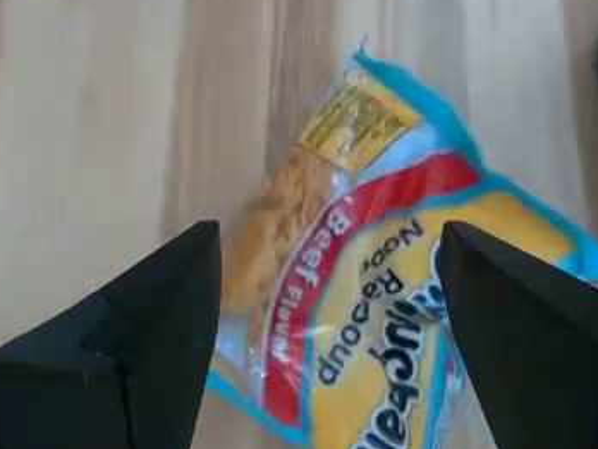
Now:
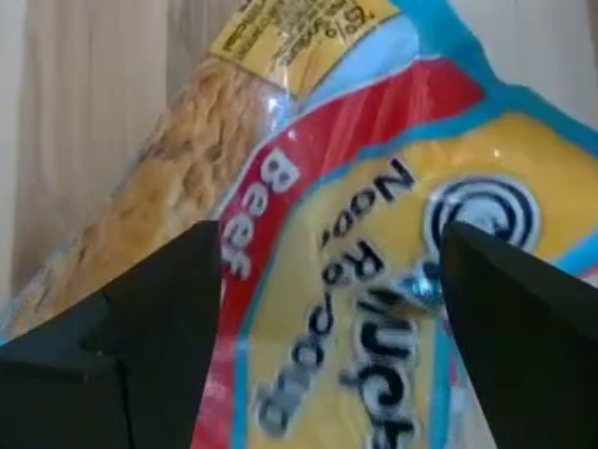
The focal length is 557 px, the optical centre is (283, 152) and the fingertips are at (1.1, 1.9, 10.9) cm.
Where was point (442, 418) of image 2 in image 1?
[439, 390]
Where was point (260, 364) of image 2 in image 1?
[321, 340]
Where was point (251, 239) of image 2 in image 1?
[319, 263]
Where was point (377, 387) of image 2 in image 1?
[395, 364]
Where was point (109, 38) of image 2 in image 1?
[228, 125]
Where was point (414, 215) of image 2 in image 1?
[424, 255]
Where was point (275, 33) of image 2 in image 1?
[340, 133]
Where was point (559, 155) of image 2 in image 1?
[524, 222]
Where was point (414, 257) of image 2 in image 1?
[423, 282]
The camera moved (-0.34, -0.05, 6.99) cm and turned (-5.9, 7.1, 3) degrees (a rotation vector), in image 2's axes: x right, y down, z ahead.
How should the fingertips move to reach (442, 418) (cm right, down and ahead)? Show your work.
In image 1: (439, 390)
Lens distortion: small
Without the rotation = (439, 390) rotated by (5.9, -7.1, -3) degrees = (372, 313)
Shift in y = 313 - 418 = -105 px
Pixels from centre = 313 - 152 = 161 px
Depth = (focal length * move down - pixels from centre * move ahead) / shift = (557 * (-0.05) - 161 * 6.99) / (-105) = (-27.85 - 1125.39) / (-105) = -1153.24 / (-105) = 11.0 cm
Right of the camera = (x - centre x) * depth / focal length = (442 - 283) * 11.0 / 557 = 3.1 cm
Down from the camera = (y - centre y) * depth / focal length = (418 - 152) * 11.0 / 557 = 5.3 cm
Offset = (right, down, depth) - fingertips = (3.1, 5.3, 11.0) - (1.1, 1.9, 10.9) = (2.0, 3.4, 0.1) cm
If I closed now, would that point be between the fingertips? no
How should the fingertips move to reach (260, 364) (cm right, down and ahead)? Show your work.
In image 1: (321, 340)
Lens distortion: small
Without the rotation = (321, 340) rotated by (5.9, -7.1, -3) degrees = (260, 277)
Shift in y = 277 - 364 = -87 px
Pixels from centre = 277 - 152 = 125 px
Depth = (focal length * move down - pixels from centre * move ahead) / shift = (557 * (-0.05) - 125 * 6.99) / (-87) = (-27.85 - 873.75) / (-87) = -901.6 / (-87) = 10.4 cm
Right of the camera = (x - centre x) * depth / focal length = (260 - 283) * 10.4 / 557 = -0.4 cm
Down from the camera = (y - centre y) * depth / focal length = (364 - 152) * 10.4 / 557 = 4.0 cm
Offset = (right, down, depth) - fingertips = (-0.4, 4.0, 10.4) - (1.1, 1.9, 10.9) = (-1.5, 2.1, -0.5) cm
If I closed now, would that point be between the fingertips? no
